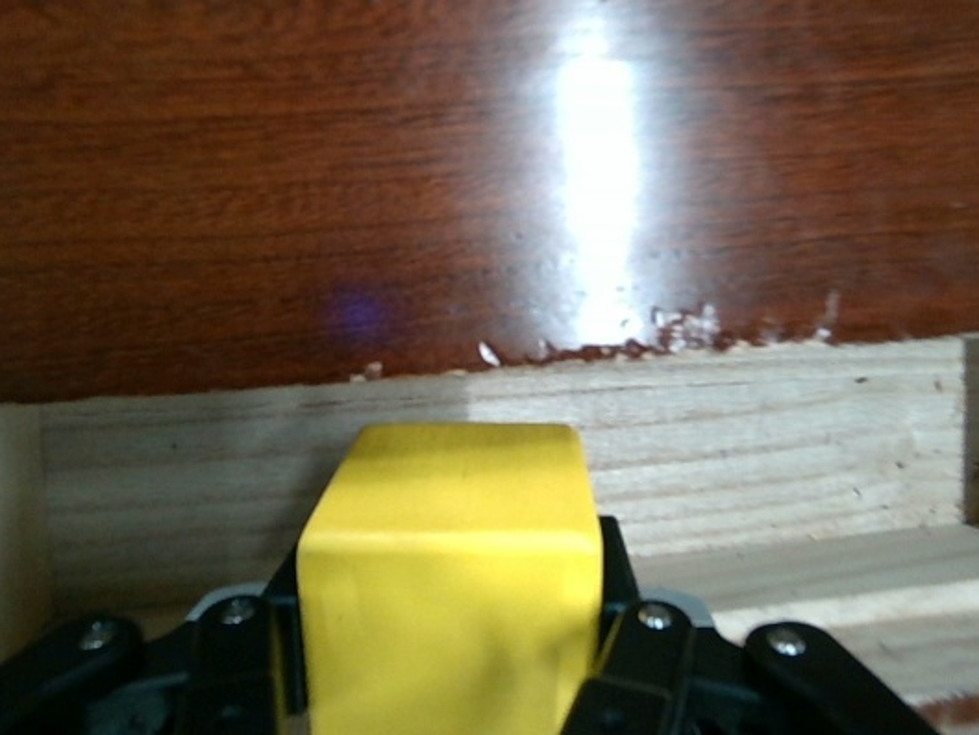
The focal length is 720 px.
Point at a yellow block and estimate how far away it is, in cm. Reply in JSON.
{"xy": [452, 550], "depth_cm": 11.9}
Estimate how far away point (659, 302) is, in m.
0.136
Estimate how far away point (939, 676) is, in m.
0.183
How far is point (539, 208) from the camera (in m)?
0.133
